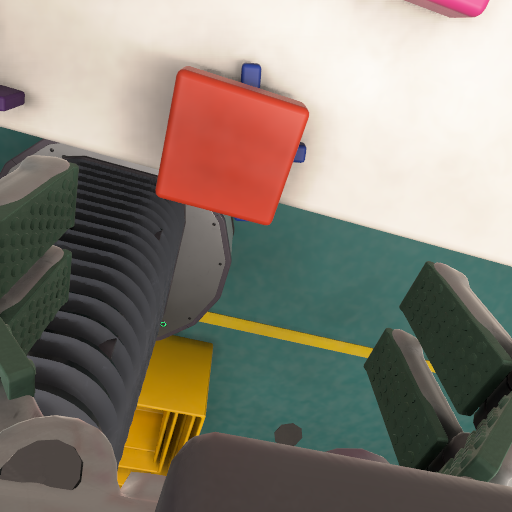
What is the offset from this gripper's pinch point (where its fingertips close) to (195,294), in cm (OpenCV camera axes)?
(-15.5, 9.3, 91.4)

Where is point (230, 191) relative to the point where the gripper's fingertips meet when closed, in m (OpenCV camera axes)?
(-0.014, -0.055, 0.152)

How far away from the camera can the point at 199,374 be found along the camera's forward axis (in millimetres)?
1333

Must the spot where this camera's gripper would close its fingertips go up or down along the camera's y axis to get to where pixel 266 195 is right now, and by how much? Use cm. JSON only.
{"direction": "up", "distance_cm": 5.2}

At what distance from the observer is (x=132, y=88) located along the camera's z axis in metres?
0.29

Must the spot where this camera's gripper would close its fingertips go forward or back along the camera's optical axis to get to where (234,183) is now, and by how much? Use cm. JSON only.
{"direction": "forward", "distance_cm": 14.9}

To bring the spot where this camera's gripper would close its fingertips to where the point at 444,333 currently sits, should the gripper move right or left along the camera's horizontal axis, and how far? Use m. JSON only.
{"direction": "right", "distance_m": 0.059}

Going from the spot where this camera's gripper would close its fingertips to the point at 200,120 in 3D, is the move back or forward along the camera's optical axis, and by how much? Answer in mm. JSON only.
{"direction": "forward", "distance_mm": 127}

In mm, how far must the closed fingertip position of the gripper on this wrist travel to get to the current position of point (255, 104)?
162

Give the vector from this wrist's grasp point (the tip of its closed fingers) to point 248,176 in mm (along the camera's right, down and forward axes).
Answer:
(-1, -64, 147)

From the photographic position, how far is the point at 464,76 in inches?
11.50

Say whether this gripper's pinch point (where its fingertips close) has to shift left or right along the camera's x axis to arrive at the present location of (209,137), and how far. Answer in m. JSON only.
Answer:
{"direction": "left", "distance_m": 0.027}

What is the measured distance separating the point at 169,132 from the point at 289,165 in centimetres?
8.5

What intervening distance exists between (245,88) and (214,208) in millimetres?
85

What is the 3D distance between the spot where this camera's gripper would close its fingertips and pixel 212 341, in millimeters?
1385

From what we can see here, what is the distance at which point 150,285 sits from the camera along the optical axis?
61.5cm

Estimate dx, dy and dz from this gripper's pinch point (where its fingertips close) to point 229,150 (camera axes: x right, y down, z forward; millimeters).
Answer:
(-14, -80, 137)

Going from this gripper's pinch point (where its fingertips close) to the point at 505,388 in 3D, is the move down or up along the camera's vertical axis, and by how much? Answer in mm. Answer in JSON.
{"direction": "down", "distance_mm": 24}

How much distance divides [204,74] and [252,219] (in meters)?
0.10

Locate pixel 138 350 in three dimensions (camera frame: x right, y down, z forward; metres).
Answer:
(-0.158, 0.127, 0.536)
